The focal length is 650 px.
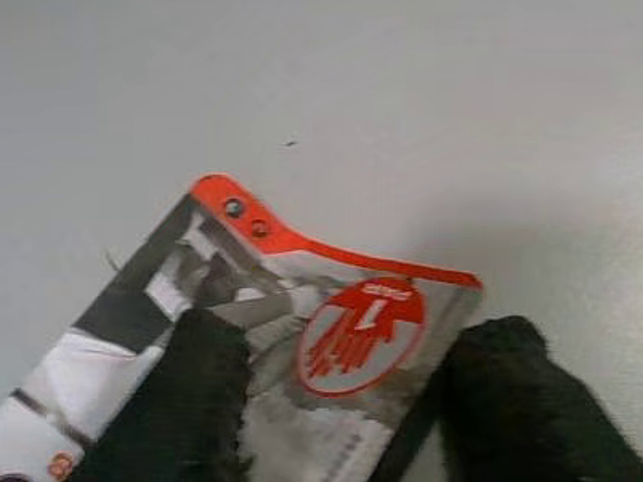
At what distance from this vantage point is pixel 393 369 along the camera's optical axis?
0.099 metres

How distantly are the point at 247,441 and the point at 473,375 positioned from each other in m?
0.035

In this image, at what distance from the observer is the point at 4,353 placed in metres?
0.146

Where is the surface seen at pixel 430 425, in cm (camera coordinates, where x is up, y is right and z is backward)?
(-2.7, 1.6, -9.4)

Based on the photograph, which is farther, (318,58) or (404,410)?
(318,58)

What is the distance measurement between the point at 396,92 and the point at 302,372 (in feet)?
0.262

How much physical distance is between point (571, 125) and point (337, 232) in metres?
0.051

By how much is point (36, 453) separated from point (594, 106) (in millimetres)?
125

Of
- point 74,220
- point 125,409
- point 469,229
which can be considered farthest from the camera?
point 74,220

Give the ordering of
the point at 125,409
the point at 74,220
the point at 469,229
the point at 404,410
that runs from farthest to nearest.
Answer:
the point at 74,220
the point at 469,229
the point at 404,410
the point at 125,409

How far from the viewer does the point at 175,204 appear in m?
0.158

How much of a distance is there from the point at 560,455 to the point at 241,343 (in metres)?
0.052

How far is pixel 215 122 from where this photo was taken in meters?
0.174

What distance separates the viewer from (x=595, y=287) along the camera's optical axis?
106mm

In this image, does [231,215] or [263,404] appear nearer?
[263,404]

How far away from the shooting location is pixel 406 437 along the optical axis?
9.3 centimetres

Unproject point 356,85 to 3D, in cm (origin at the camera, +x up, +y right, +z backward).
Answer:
(3.8, 0.8, -16.3)

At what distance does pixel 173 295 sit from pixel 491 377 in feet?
0.222

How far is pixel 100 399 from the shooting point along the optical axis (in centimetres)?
11.2

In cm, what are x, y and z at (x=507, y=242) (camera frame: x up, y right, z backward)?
(0.0, 3.3, -11.7)

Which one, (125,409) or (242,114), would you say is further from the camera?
(242,114)

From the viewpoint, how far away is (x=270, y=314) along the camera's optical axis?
118mm

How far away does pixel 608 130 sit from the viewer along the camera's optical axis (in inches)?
5.02
